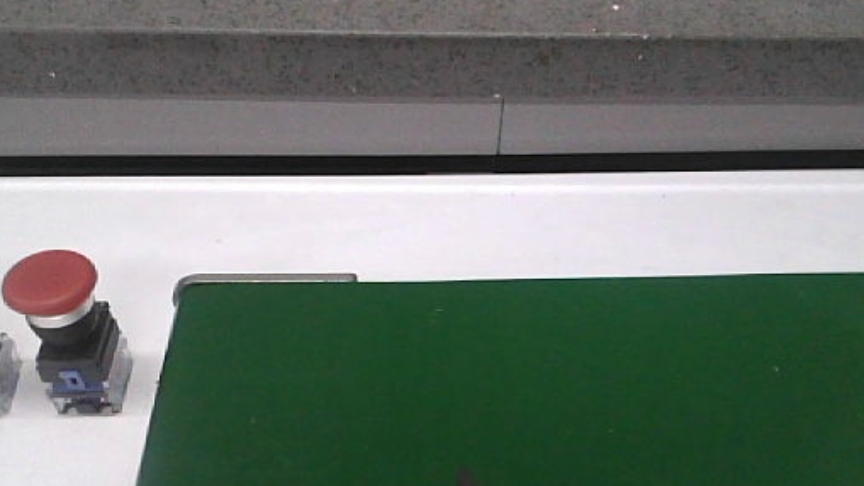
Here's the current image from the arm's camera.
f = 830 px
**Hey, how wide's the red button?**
37 millimetres

